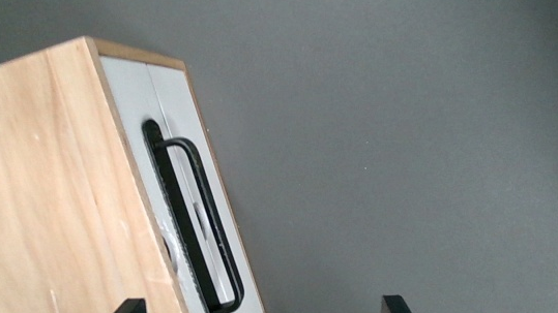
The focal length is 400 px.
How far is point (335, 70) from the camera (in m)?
0.48
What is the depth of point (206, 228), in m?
0.38
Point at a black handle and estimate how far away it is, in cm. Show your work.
Position in the image: (157, 146)
Edge pixels: (178, 230), (218, 216)
Size in the image = √((218 - 178)² + (230 - 216)²) = 42 px
True size ≈ 3.7 cm
Depth = focal length × true size / size in the image = 400 × 3.7 / 42 = 35.2 cm
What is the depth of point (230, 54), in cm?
48.3
